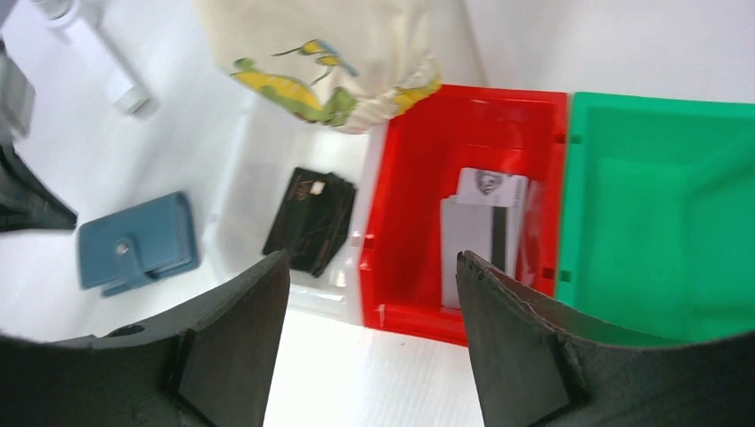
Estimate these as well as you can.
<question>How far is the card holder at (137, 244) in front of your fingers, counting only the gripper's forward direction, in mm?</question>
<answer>Still 119 millimetres.</answer>
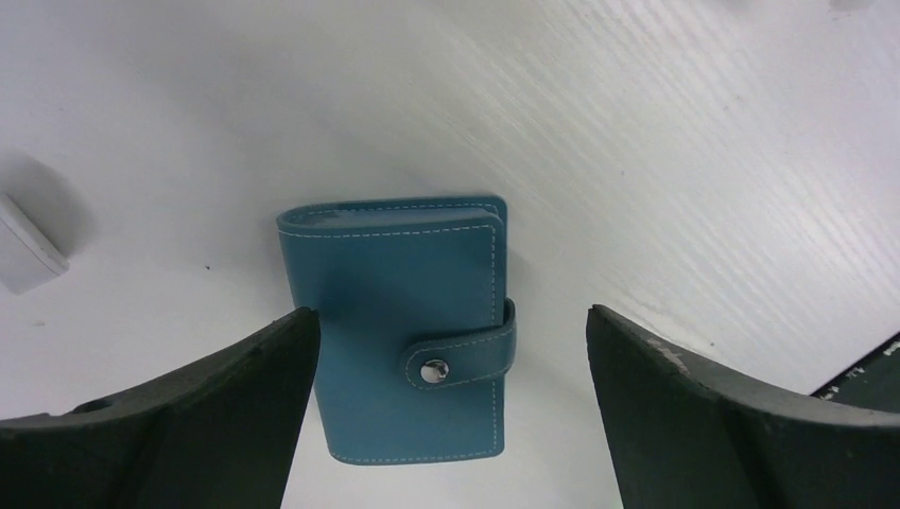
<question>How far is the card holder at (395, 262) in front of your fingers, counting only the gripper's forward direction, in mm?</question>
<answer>Still 10 millimetres.</answer>
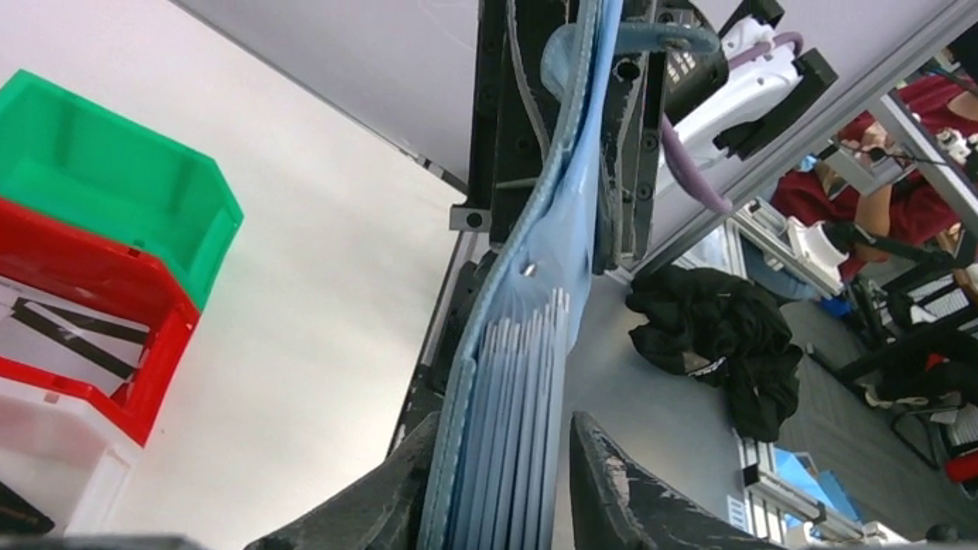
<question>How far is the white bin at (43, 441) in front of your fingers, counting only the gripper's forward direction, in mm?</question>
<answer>Still 118 millimetres.</answer>
